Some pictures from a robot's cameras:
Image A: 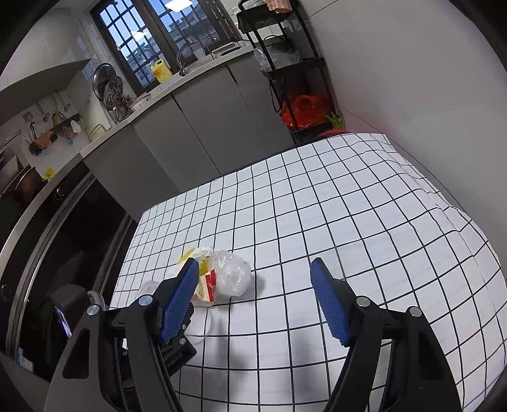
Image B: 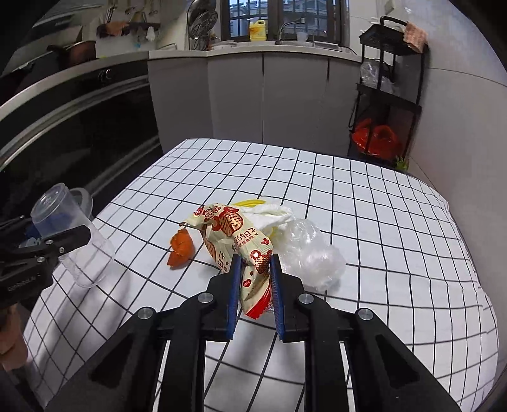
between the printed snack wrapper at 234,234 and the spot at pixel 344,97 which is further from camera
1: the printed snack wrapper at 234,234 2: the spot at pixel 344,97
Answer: 2: the spot at pixel 344,97
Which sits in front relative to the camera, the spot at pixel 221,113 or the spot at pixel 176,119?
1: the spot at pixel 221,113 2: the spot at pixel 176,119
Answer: 2: the spot at pixel 176,119
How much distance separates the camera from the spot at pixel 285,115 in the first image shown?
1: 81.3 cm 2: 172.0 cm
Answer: 1: 81.3 cm
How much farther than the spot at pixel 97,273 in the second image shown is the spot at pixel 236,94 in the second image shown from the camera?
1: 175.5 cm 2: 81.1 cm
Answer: 2: 81.1 cm
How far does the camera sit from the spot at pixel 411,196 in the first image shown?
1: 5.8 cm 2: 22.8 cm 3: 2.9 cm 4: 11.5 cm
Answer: 2: 22.8 cm
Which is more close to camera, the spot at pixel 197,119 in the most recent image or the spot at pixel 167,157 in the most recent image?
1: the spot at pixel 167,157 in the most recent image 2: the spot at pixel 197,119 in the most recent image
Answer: 1: the spot at pixel 167,157 in the most recent image
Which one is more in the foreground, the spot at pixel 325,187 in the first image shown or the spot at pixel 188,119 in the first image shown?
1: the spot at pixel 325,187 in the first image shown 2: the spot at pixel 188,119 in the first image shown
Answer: 1: the spot at pixel 325,187 in the first image shown
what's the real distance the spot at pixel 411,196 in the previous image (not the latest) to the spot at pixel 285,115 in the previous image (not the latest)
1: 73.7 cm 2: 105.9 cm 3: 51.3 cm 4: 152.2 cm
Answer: 1: 73.7 cm
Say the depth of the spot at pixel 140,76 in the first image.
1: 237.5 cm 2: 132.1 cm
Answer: 2: 132.1 cm
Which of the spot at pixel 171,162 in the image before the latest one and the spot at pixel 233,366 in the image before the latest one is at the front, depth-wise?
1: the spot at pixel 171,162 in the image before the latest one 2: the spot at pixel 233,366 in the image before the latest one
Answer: 2: the spot at pixel 233,366 in the image before the latest one
